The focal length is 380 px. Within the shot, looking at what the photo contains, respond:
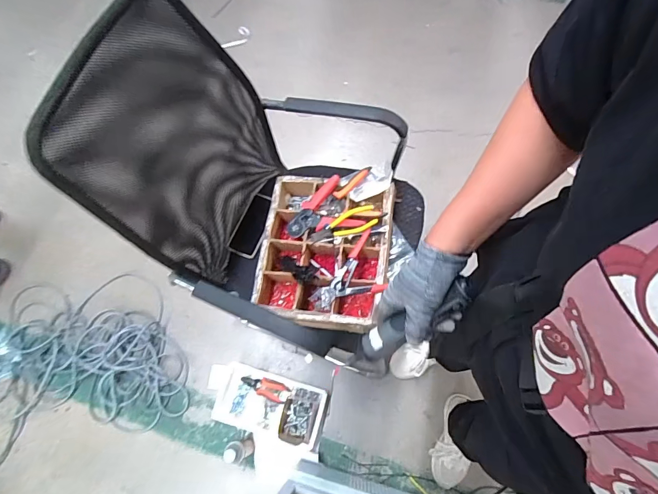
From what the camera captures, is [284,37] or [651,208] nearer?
[651,208]

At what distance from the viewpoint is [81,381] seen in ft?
3.996

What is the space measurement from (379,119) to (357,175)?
0.429 feet

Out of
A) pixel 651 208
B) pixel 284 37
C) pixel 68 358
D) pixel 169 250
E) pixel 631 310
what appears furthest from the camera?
pixel 284 37

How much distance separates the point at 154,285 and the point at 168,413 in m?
0.425

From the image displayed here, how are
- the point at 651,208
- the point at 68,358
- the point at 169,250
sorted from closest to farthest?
1. the point at 651,208
2. the point at 169,250
3. the point at 68,358

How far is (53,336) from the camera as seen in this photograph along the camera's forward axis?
1285 millimetres

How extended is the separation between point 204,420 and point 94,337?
0.469 metres

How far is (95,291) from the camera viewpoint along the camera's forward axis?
4.353 ft

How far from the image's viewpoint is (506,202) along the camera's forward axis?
36.2 cm

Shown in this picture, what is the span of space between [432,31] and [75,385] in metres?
1.991

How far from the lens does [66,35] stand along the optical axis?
1.771m

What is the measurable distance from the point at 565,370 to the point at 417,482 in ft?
3.443

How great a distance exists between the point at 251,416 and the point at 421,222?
0.781 meters

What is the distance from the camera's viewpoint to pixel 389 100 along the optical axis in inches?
65.02

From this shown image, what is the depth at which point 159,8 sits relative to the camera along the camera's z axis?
0.714m

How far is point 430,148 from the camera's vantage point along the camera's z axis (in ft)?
4.894

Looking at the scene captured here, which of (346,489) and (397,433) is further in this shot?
(397,433)

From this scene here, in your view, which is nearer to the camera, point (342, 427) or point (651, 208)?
point (651, 208)

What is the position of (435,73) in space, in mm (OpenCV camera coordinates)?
(484, -790, 1712)

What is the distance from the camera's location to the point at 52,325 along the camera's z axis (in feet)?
4.276

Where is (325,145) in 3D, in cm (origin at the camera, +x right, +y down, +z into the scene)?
(-1.2, -38.6, 143.8)

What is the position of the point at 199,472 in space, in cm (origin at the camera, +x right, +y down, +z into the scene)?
(-39.4, 68.6, 114.6)
